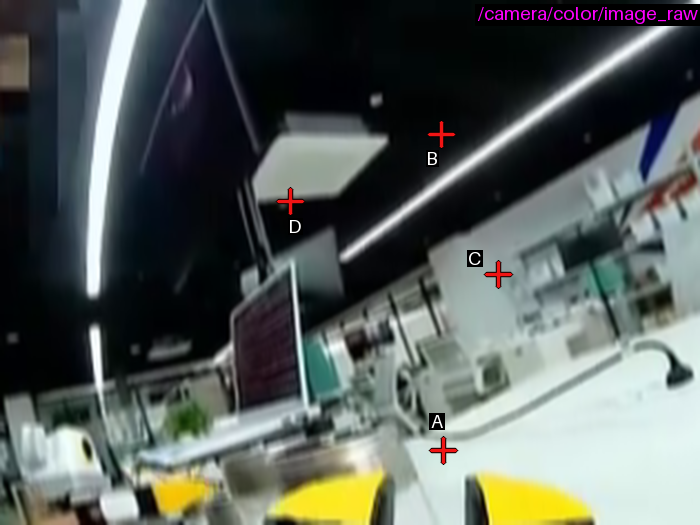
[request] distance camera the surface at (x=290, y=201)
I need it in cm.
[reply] 447
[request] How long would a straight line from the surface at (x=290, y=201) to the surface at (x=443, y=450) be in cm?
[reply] 398
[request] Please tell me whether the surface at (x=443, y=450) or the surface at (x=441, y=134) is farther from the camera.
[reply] surface at (x=441, y=134)
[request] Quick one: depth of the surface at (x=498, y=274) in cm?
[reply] 524
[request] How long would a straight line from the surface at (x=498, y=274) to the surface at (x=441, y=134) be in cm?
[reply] 187
